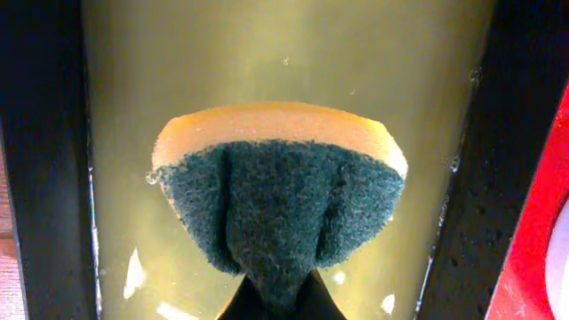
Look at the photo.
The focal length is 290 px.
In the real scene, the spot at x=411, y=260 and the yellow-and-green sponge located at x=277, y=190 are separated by 0.127m, point to point.
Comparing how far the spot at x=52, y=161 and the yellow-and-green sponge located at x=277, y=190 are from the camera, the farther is the spot at x=52, y=161.
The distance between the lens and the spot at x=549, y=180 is 0.148m.
